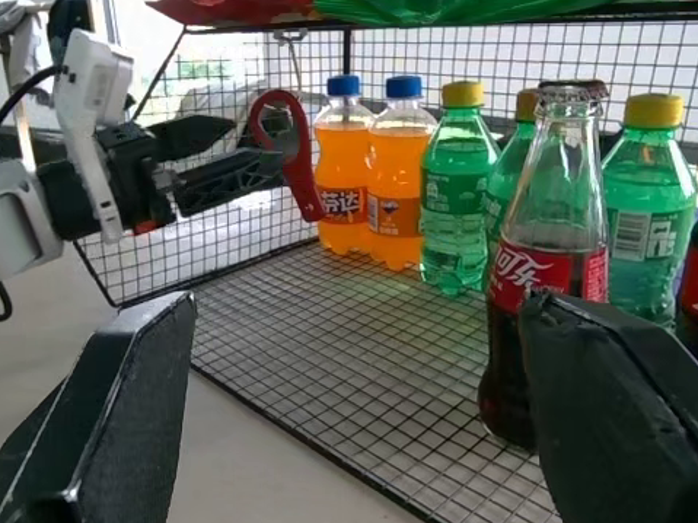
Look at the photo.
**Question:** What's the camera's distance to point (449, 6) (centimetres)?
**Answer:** approx. 27.1 cm

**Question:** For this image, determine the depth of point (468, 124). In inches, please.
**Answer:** approx. 16.7 in

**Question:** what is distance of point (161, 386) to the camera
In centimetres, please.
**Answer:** approx. 8.2 cm

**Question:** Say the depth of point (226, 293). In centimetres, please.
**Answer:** approx. 47.3 cm

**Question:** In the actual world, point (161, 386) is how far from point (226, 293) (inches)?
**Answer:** approx. 15.7 in

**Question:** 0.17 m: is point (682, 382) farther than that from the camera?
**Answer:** no

